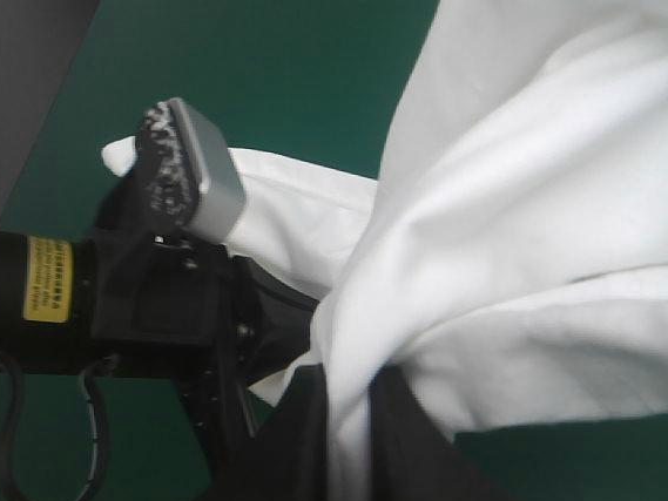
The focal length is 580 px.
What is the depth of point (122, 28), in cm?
63.8
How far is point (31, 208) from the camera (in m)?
0.656
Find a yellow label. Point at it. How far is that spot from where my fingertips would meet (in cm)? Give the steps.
Where the fingertips would meet: at (344, 406), depth ~ 12.2 cm
Yellow label: at (49, 279), depth ~ 22.1 cm
Ahead = object depth - fingertip depth = 22.1 - 12.2 = 9.9 cm
Right of the fingertips ~ -11.0 cm
Down from the fingertips ~ -2.2 cm
Straight-line distance = sqrt(ahead**2 + right**2 + down**2) = sqrt(9.9**2 + (-11.0)**2 + (-2.2)**2) = 15.0 cm
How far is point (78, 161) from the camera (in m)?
0.618
